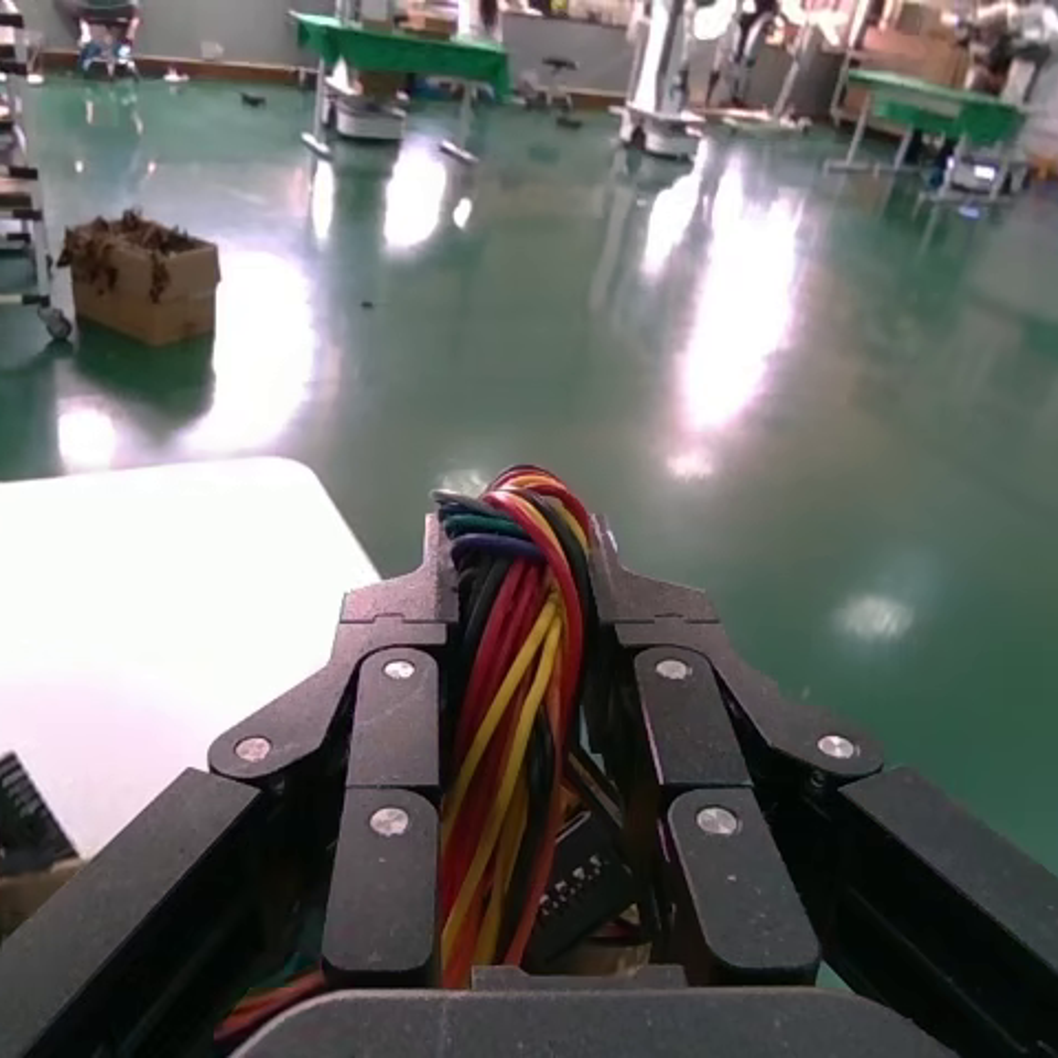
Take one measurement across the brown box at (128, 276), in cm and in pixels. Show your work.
True size ≈ 47.1 cm
Edge pixels: (66, 255), (214, 305)
Size in the image = √((214 − 66)² + (305 − 255)²) = 156 px
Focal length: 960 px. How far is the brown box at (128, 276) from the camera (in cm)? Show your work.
Distance from the camera = focal length × true size / size in the image = 960 × 47.1 / 156 = 289.8 cm
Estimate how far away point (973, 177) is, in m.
7.260
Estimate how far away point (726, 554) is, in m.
2.547
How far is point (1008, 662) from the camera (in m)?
2.336
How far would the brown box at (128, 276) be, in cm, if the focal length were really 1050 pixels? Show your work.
Distance from the camera = focal length × true size / size in the image = 1050 × 47.1 / 156 = 317.0 cm
